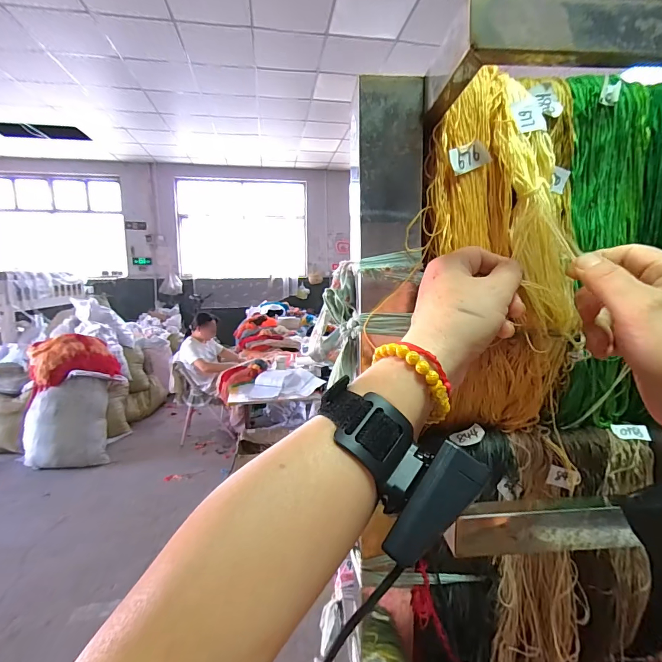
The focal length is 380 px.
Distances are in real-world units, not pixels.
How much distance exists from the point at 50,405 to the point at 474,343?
2.668 m

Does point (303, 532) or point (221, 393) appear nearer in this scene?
point (303, 532)

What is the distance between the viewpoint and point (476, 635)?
0.347 meters

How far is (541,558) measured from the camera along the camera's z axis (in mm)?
333

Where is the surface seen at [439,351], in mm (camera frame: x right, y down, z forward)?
(64, 12, 224)

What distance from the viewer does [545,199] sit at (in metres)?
0.280

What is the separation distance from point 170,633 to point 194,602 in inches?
0.48

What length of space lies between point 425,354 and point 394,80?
0.207m

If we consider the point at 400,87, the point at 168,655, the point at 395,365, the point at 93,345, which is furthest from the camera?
the point at 93,345

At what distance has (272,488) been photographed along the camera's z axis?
7.17 inches

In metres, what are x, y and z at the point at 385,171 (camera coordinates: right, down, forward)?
(0.041, -0.121, 0.287)

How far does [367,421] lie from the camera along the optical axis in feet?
0.661

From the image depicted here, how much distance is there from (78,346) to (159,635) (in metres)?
2.598

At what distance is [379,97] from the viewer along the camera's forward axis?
279mm

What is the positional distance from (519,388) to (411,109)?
242 mm

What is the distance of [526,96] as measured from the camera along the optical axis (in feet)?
0.948

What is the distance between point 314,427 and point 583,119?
12.46 inches

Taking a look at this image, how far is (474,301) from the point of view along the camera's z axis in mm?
234

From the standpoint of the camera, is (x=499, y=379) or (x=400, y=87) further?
(x=499, y=379)

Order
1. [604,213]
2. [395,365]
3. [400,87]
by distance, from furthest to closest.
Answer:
1. [604,213]
2. [400,87]
3. [395,365]

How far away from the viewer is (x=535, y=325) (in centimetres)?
29.5

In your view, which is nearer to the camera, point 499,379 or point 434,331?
point 434,331

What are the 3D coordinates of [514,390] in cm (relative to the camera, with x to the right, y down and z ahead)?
(15.8, 5.1, 32.4)
